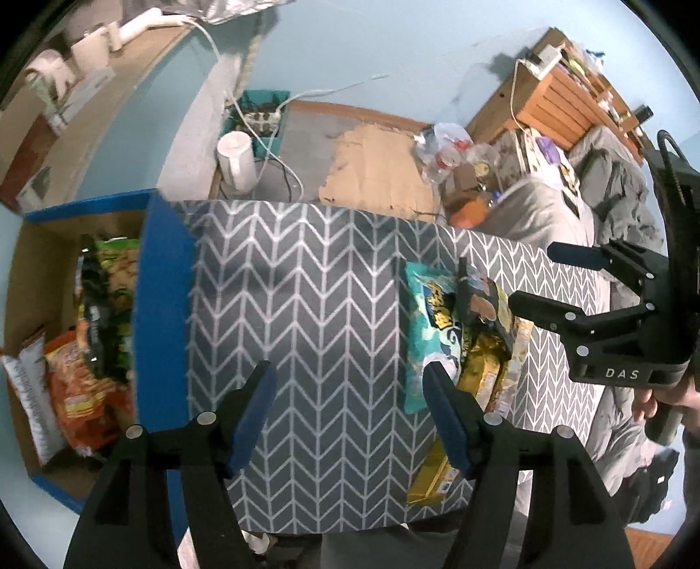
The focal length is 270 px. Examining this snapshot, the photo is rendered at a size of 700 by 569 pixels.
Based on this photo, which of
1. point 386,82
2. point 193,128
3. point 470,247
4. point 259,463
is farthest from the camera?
point 386,82

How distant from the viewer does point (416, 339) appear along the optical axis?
0.269 meters

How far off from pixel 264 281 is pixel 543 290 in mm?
414

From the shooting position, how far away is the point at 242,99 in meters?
0.945

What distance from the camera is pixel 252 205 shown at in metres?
0.279

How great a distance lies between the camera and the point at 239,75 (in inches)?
30.48

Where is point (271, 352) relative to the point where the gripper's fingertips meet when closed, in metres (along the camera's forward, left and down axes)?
(0.129, 0.077, 0.024)

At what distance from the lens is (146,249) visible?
15.0 cm

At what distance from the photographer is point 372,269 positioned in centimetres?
29.6

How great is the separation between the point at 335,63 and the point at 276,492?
4.505 feet

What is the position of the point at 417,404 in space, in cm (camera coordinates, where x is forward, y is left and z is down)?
(26.3, -7.4, 11.8)

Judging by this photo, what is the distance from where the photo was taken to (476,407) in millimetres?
82

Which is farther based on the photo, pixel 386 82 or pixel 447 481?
pixel 386 82

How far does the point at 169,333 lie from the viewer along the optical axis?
0.197m

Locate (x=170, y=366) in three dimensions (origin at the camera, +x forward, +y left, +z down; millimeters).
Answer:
(194, 157, 64)

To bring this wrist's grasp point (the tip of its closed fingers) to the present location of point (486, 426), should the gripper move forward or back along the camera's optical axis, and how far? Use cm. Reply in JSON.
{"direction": "back", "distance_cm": 6.1}

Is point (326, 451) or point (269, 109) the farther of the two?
point (269, 109)

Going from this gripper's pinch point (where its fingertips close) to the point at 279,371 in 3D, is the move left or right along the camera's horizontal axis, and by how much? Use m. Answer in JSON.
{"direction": "left", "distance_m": 0.068}

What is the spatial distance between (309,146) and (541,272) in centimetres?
110.7

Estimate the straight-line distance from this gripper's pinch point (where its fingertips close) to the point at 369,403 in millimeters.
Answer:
162

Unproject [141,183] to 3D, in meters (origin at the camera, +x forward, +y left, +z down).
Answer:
(0.438, 0.472, -0.254)

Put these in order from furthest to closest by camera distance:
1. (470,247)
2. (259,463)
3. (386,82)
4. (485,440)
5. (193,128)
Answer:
(386,82), (193,128), (470,247), (259,463), (485,440)

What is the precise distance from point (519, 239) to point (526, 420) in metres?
0.821

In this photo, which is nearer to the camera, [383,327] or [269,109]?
[383,327]

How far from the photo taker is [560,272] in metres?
0.371

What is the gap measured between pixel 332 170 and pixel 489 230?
0.752 metres

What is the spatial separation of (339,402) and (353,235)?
0.602 feet
